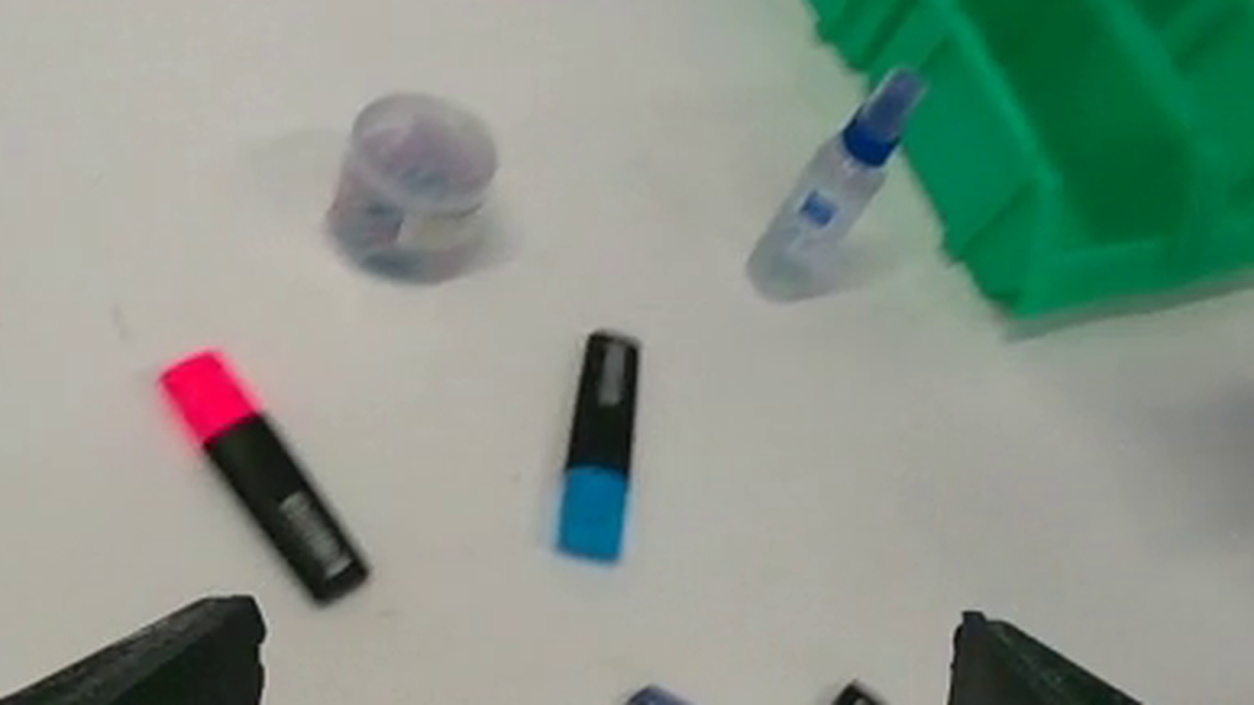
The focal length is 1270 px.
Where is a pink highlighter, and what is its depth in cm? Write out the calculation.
Pixel: (201, 386)
Edge pixels: (182, 362), (348, 589)
Apparent size = √((348 - 182)² + (589 - 362)²) = 281 px
Actual size ≈ 10.4 cm
Distance = focal length × actual size / apparent size = 1270 × 10.4 / 281 = 47.0 cm
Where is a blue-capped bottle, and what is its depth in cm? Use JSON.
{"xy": [796, 257], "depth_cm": 57.4}
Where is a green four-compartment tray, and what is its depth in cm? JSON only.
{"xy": [1113, 140], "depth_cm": 67.8}
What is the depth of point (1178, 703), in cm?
57.0
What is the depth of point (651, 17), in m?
0.664
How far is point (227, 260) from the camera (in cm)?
50.8
